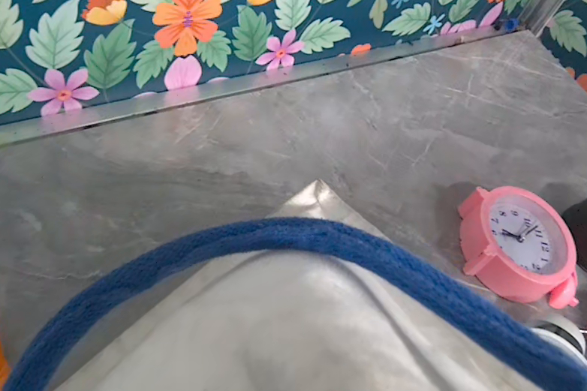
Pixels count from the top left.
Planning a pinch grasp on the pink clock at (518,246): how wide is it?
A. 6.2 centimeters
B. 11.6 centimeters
B. 11.6 centimeters

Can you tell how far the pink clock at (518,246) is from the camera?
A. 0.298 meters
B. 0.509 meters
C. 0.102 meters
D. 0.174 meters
B. 0.509 meters

